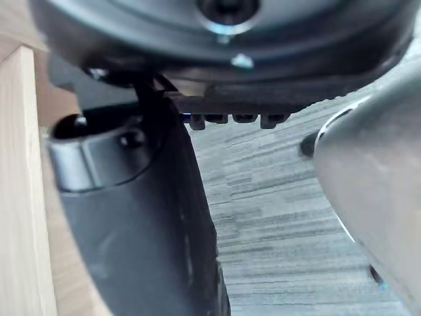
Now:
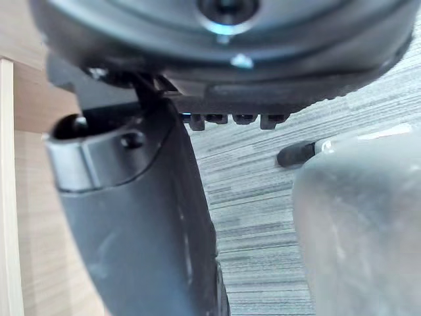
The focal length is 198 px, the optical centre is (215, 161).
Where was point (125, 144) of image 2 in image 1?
on the gripper
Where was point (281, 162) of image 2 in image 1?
[306, 150]
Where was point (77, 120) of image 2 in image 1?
on the gripper
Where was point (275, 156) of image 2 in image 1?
[298, 144]
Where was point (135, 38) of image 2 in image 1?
on the gripper
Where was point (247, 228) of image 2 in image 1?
[270, 219]
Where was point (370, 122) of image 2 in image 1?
hidden
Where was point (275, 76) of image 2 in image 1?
on the gripper
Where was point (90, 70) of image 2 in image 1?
on the gripper
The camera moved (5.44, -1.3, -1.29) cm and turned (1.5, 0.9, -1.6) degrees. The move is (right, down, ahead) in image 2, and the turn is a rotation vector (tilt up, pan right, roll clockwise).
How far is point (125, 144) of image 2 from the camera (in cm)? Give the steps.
Same point in image 1: it moves with the camera, so can't triangulate
Depth by eye ≈ 4.5 cm
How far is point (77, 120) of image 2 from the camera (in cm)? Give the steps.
Same point in image 1: it moves with the camera, so can't triangulate
Depth by eye ≈ 5.1 cm
